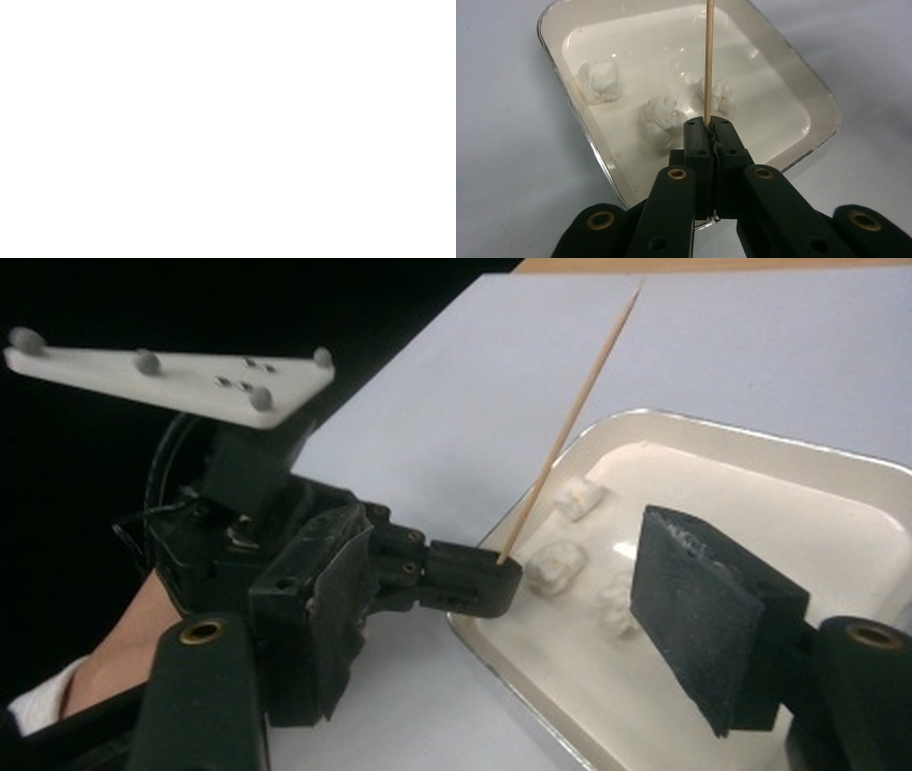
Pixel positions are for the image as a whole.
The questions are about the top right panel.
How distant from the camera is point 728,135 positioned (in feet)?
0.284

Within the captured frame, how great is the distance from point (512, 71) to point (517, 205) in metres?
0.076

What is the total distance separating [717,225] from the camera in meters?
0.119

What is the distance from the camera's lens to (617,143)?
0.124 metres

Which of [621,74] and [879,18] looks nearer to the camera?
[621,74]

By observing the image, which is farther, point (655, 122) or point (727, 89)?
point (727, 89)

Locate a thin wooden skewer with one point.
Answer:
(709, 60)

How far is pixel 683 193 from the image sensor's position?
63 millimetres

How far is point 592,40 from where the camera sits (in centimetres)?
15.1

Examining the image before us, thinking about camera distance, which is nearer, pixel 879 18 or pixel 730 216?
pixel 730 216

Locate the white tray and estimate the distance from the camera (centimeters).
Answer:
(801, 90), 16.7 centimeters

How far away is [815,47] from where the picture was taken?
209 millimetres

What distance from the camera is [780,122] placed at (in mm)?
158

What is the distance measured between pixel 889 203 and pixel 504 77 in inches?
9.69

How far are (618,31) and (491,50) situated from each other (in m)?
0.074

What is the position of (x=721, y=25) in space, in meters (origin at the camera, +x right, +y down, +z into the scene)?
(0.031, -0.085, 0.189)

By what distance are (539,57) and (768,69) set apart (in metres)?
0.156

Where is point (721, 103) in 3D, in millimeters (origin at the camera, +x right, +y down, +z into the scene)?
(24, -16, 147)

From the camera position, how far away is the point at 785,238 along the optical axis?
0.048 m
